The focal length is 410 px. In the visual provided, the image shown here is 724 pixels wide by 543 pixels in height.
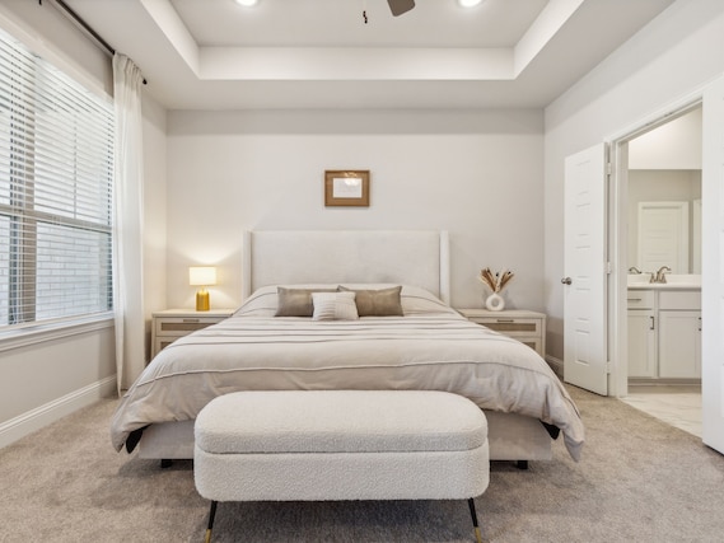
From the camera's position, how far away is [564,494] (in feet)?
6.12

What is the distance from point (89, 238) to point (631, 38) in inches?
169

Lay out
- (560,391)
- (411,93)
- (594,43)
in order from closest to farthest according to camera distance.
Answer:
1. (560,391)
2. (594,43)
3. (411,93)

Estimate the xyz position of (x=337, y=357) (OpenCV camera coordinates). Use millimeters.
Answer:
(-116, 406, 1930)

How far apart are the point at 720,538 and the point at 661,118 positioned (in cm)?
247

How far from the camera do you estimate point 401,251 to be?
407 centimetres

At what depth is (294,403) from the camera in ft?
5.20

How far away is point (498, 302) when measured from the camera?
4.09 m

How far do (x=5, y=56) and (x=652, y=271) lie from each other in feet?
17.7

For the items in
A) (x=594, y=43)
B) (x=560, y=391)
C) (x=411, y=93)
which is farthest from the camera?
(x=411, y=93)

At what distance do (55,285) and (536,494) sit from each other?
3115 millimetres

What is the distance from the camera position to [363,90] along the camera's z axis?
3.80m

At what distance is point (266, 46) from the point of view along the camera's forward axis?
11.6ft

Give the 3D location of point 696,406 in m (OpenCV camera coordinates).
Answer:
(2.44, 0.99, 3.11)

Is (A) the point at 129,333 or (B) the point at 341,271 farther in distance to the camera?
(B) the point at 341,271

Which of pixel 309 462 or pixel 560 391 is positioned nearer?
pixel 309 462

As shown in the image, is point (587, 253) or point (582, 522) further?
point (587, 253)

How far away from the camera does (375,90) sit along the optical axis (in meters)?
3.80

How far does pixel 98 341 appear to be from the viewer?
3.12 m

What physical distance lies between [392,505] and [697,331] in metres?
3.29

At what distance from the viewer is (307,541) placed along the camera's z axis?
1508mm

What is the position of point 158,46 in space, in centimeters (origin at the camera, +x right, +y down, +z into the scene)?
(-154, -170, 304)

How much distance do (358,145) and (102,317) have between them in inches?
111
